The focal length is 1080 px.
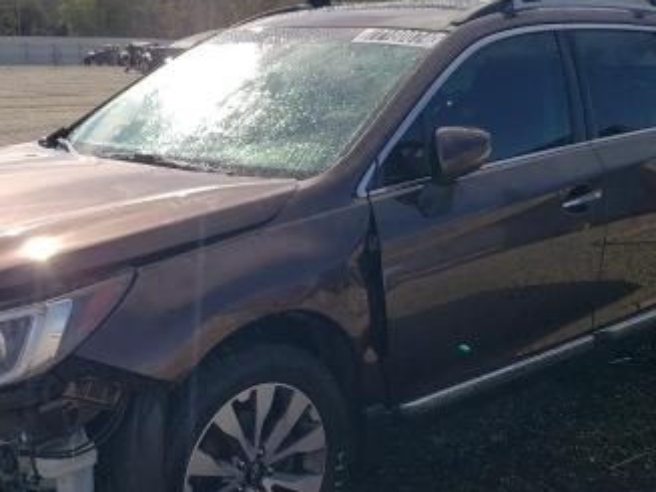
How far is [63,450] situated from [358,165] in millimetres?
1477

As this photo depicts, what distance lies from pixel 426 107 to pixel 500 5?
793 millimetres

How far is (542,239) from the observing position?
4411 mm

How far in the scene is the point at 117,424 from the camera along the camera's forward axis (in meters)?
3.11

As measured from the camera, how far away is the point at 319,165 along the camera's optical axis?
3.84m

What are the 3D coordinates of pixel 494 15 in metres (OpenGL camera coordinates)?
(0.67, 0.94, -4.53)

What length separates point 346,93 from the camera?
4.18 m

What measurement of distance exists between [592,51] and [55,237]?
280 centimetres

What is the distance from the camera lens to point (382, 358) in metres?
3.82

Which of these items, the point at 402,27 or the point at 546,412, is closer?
the point at 402,27

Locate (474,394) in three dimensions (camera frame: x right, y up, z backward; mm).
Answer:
(567, -578, -4231)

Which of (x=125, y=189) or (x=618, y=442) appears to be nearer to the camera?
(x=125, y=189)

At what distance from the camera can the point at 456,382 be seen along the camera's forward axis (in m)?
4.15

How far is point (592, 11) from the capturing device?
5059mm

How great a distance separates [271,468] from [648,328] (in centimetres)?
241

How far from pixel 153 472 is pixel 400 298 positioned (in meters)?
1.15

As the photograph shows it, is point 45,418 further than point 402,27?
No

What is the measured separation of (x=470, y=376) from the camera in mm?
4214

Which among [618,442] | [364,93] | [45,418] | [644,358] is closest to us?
[45,418]

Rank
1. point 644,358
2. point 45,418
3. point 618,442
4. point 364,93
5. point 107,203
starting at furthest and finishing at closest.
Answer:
point 644,358 > point 618,442 > point 364,93 > point 107,203 > point 45,418

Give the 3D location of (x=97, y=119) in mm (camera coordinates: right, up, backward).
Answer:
(-1044, 572, -4878)

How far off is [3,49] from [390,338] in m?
50.3

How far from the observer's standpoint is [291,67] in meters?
4.47
